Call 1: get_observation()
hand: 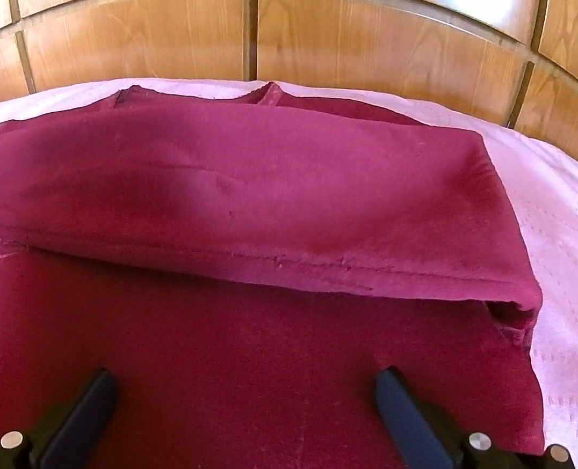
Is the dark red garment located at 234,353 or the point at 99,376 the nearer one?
the point at 99,376
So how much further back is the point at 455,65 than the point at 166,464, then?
28.0 centimeters
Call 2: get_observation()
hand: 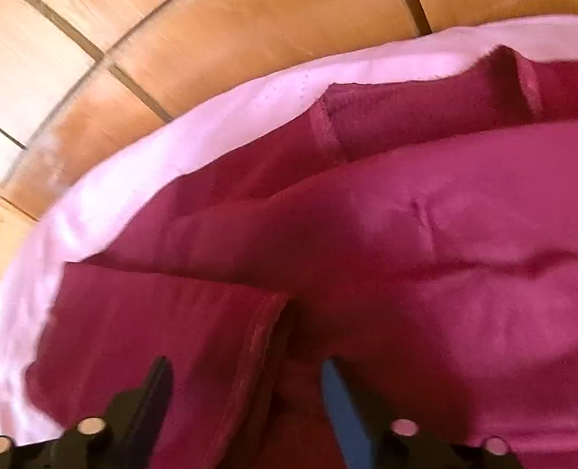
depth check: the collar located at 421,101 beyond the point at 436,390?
yes
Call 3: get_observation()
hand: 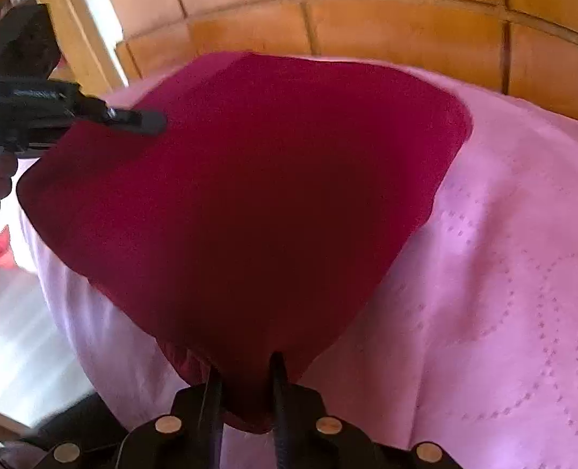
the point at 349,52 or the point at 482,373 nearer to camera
the point at 482,373
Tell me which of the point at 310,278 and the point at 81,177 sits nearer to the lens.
the point at 310,278
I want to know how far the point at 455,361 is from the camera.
14.2 centimeters
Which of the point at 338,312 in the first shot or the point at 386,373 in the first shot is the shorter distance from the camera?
the point at 386,373 in the first shot
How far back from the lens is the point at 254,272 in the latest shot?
14.2 centimeters
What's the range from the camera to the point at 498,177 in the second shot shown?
12.7 centimeters
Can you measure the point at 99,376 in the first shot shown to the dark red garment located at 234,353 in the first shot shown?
4.7 centimeters
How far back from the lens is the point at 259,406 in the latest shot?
10.7 centimeters
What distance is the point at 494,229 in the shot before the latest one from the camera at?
12.4 centimeters
